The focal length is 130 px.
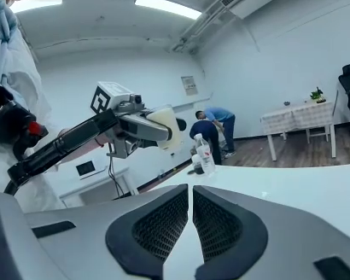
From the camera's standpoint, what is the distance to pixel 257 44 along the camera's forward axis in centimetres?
202.6

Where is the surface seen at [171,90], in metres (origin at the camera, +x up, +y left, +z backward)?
(1.191, 0.088, -3.005)

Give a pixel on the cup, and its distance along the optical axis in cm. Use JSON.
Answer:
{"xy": [170, 136], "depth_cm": 21.5}

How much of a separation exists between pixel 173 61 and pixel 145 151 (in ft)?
7.924

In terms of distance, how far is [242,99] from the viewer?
9.489 ft

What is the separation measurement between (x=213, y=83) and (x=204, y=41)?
1278 millimetres

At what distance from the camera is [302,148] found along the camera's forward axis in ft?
5.137

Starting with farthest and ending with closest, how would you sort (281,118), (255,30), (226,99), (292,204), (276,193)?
(226,99) > (255,30) > (281,118) > (276,193) > (292,204)

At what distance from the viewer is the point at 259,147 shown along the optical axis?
2.458 meters

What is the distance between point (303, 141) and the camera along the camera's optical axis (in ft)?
5.652

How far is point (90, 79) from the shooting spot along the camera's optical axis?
214.0 cm

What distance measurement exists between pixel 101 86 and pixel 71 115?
2504 mm

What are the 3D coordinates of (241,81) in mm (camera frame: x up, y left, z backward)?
(1424, -1626, -2720)

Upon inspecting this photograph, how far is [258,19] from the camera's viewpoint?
173.2 centimetres

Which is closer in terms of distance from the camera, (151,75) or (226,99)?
(151,75)

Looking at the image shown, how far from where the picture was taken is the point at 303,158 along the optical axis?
1.372 metres

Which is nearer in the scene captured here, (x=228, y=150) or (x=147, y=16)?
(x=147, y=16)

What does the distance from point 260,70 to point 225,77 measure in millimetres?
963
